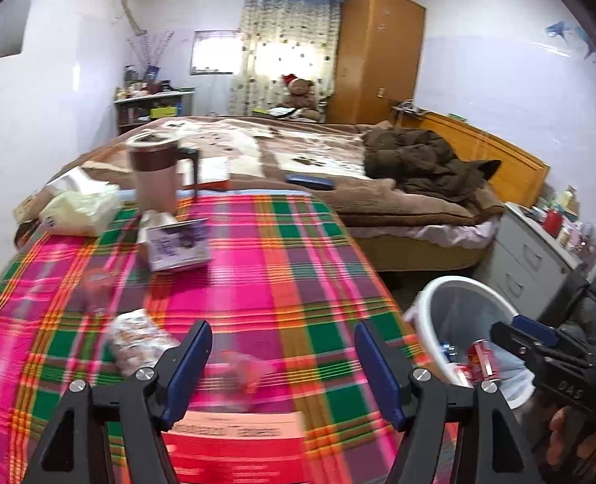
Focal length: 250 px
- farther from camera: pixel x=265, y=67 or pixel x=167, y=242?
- pixel x=265, y=67
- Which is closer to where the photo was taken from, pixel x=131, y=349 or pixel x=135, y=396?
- pixel x=135, y=396
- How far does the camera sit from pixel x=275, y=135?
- 129.8 centimetres
